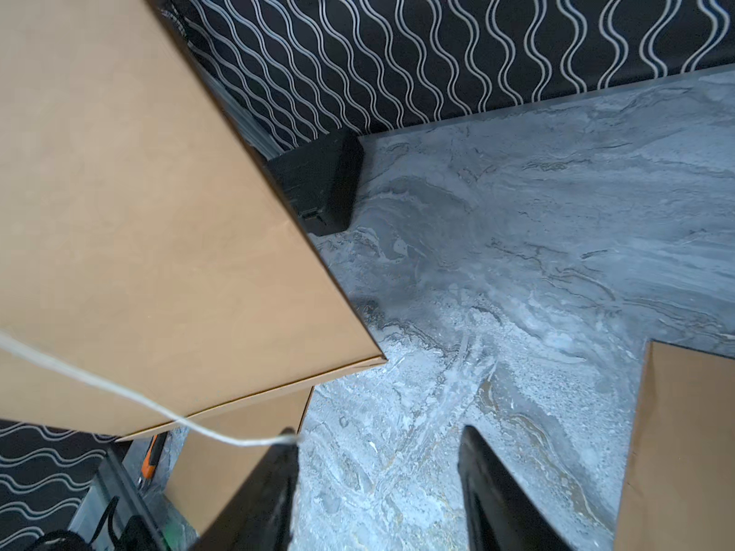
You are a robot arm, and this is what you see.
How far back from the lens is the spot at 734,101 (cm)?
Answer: 29.7
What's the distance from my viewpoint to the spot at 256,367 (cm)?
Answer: 22.1
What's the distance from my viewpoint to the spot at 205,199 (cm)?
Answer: 12.0
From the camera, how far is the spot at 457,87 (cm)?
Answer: 49.7
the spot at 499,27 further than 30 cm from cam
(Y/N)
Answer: Y
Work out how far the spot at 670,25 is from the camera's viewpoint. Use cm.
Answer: 32.8
